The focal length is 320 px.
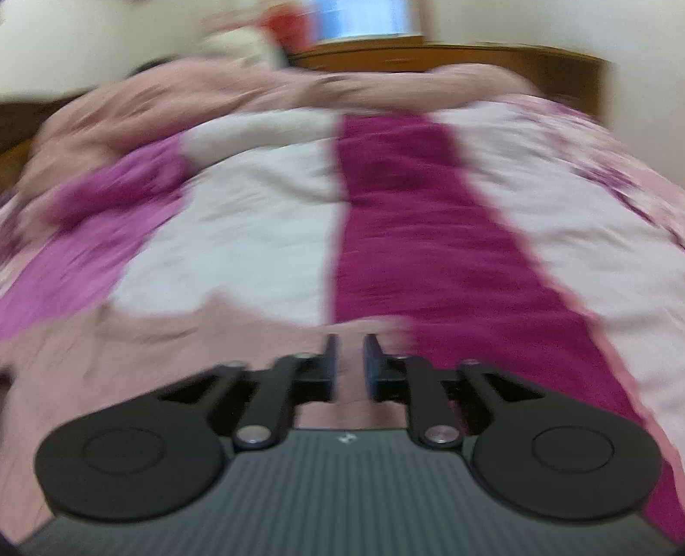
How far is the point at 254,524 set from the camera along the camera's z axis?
35 mm

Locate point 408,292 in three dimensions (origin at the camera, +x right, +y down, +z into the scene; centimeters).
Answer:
(5.1, 1.1, 24.7)

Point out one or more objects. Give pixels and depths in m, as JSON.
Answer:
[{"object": "cardigan", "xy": [170, 351], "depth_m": 0.231}]

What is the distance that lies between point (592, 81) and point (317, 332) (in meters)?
2.10

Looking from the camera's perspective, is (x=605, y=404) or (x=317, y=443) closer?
(x=317, y=443)

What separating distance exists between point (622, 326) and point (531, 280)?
3.47 inches

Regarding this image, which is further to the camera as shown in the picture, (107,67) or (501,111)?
(107,67)

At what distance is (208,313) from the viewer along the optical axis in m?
0.25

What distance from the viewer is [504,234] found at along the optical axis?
0.917 ft

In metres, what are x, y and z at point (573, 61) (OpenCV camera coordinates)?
(1.369, -1.273, 1.195)

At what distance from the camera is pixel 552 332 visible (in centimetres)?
18.4

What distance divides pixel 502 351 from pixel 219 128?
0.58 metres

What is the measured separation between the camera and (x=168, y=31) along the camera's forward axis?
1810mm

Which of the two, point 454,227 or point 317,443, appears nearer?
point 317,443

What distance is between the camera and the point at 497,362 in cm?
18.0

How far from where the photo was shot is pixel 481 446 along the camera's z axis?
0.166 feet

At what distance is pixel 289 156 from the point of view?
0.47 metres

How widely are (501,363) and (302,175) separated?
1.218 ft
